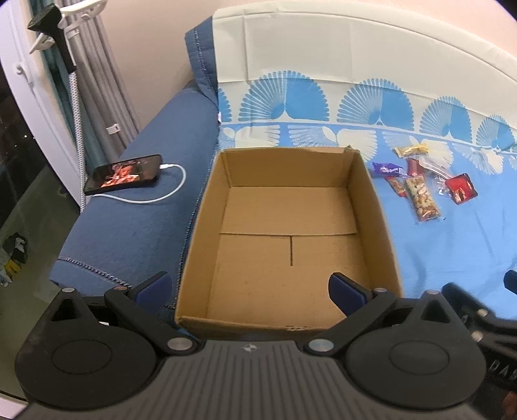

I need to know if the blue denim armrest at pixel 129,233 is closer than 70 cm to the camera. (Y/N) Y
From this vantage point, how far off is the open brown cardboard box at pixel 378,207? 34.5 cm, roughly.
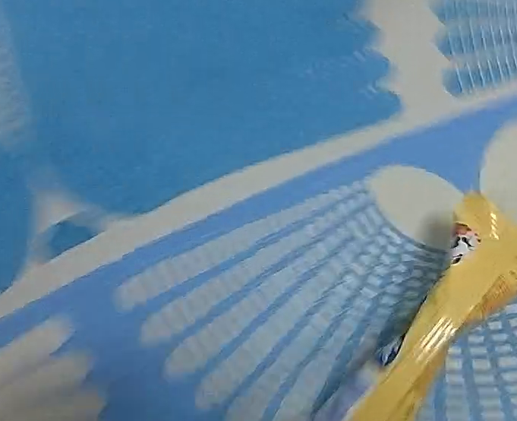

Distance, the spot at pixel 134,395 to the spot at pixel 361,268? ~10.0 cm
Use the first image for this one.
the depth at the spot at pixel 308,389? Somewhere near 4.3 cm.
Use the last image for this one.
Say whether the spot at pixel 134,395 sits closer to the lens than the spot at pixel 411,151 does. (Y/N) Y
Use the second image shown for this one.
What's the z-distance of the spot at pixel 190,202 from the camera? 22.5 cm from the camera.
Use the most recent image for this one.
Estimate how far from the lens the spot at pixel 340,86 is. Looks like 23.0 cm.
